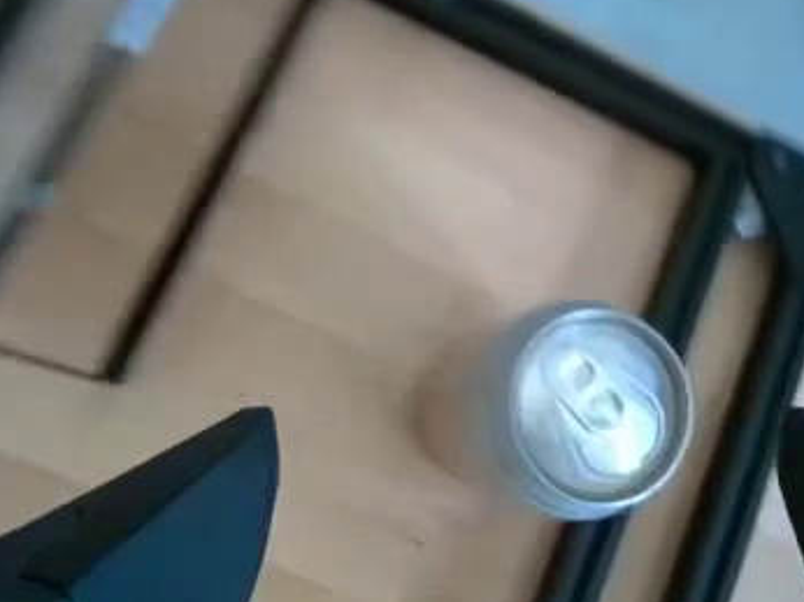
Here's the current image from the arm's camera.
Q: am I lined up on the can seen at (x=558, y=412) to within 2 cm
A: No
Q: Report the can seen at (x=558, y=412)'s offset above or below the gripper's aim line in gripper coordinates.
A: Down: 4.4 cm
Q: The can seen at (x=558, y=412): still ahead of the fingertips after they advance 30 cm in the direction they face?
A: No
